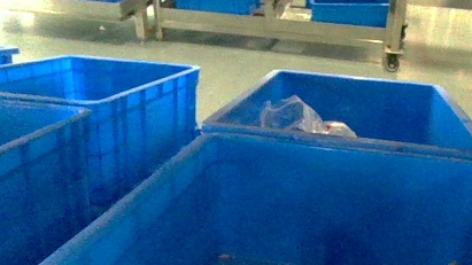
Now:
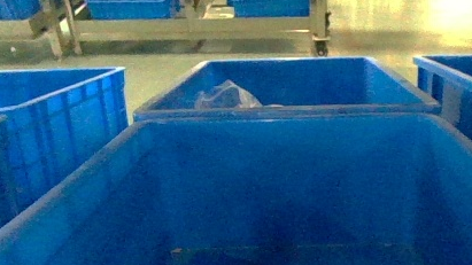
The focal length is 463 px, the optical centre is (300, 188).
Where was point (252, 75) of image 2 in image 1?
[318, 89]
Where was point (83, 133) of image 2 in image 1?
[154, 127]
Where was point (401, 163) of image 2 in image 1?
[452, 208]
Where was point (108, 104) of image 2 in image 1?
[180, 102]
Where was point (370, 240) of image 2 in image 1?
out of view
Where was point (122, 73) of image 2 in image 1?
[197, 73]
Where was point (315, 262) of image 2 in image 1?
out of view
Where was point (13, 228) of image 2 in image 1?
[89, 235]
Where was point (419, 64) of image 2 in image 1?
out of view
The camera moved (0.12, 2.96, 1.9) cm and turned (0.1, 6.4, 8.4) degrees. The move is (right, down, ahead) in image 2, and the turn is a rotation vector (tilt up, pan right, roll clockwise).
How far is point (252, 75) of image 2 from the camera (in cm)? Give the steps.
In image 1: (318, 89)
Lens distortion: small
Without the rotation = (318, 89) rotated by (-0.1, -6.4, -8.4) degrees = (252, 92)
Disparity in y = 92 - 75 = 17 px
Pixels from centre = 92 - 188 = -96 px
Depth = (focal length · move down - pixels from centre · move ahead) / disparity = (463 · 2.96 - (-96) · 1.9) / 17 = (1370.48 - (-182.4)) / 17 = 1552.88 / 17 = 91.3 cm
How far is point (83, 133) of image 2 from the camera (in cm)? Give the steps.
In image 1: (154, 127)
Lens distortion: small
Without the rotation = (154, 127) rotated by (-0.1, -6.4, -8.4) degrees = (87, 152)
Disparity in y = 152 - 133 = 19 px
Pixels from centre = 152 - 188 = -36 px
Depth = (focal length · move down - pixels from centre · move ahead) / disparity = (463 · 2.96 - (-36) · 1.9) / 19 = (1370.48 - (-68.4)) / 19 = 1438.88 / 19 = 75.7 cm
